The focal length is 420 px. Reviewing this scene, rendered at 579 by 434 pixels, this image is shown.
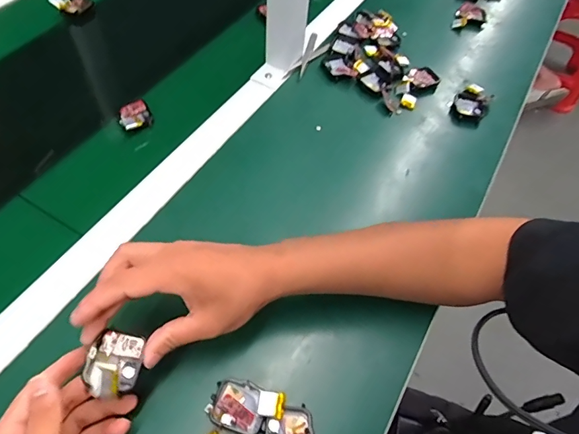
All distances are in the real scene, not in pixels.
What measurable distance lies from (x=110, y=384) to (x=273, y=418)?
0.128m

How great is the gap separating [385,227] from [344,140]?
0.191 m

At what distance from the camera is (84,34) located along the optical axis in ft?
2.477

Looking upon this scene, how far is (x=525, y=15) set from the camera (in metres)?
0.697

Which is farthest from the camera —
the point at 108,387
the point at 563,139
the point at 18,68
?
the point at 563,139

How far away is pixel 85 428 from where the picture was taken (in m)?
0.318

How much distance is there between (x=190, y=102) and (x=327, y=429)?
0.524 m

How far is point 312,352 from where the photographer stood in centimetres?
38.0

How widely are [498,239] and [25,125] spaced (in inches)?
37.88

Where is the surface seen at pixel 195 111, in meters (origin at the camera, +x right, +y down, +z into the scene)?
(-0.153, -0.171, 0.686)

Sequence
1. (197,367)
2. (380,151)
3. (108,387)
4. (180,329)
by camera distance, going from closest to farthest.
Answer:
1. (108,387)
2. (180,329)
3. (197,367)
4. (380,151)

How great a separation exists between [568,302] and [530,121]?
1.392 m

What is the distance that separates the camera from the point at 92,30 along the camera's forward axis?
753mm

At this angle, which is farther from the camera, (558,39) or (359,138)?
(558,39)

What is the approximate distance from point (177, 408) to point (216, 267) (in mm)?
134

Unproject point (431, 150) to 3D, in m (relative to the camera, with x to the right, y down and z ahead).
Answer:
(0.178, -0.084, 0.528)

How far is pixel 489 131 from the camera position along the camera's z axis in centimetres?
55.3

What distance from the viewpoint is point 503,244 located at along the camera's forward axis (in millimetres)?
365

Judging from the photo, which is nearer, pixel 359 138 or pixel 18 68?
pixel 359 138

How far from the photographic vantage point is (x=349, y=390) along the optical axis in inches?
14.68

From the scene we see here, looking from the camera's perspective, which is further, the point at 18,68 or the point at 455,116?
the point at 18,68

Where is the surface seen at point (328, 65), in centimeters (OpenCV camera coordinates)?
(5.4, -21.0, 58.6)

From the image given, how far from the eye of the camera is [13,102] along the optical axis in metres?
0.891
